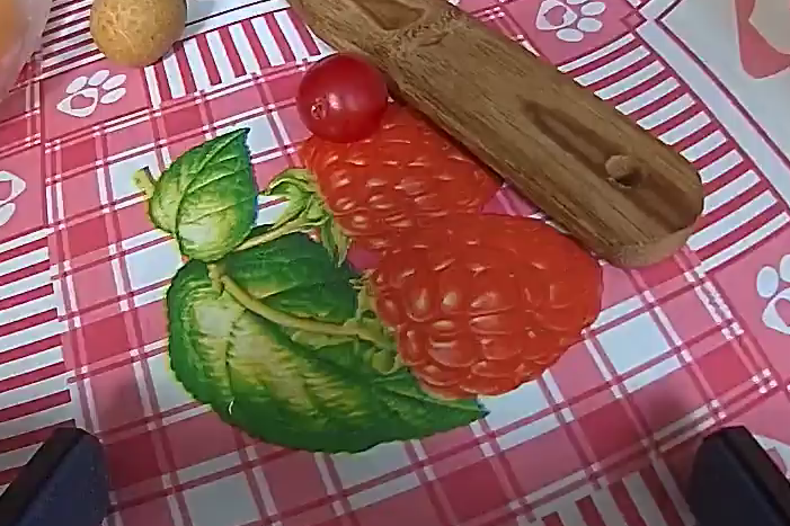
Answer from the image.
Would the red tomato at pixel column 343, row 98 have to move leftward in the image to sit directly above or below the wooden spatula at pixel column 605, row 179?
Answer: no
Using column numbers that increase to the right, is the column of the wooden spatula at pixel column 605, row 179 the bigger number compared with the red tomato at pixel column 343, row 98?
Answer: yes
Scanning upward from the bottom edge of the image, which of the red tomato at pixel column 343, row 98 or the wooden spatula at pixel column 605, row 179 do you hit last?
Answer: the red tomato
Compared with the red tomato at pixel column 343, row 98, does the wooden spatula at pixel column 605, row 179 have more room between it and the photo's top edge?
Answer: yes
